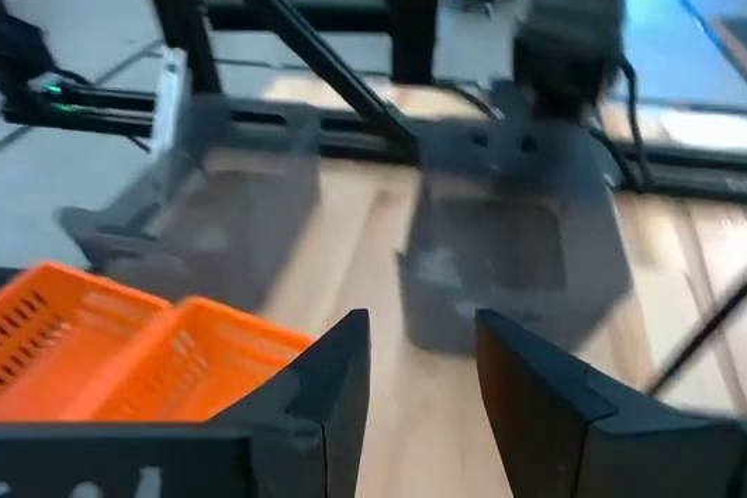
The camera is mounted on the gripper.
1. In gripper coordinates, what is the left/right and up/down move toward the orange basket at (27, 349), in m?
0.251 m left; 0.116 m down
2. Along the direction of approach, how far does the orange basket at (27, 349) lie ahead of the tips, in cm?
16.4 cm
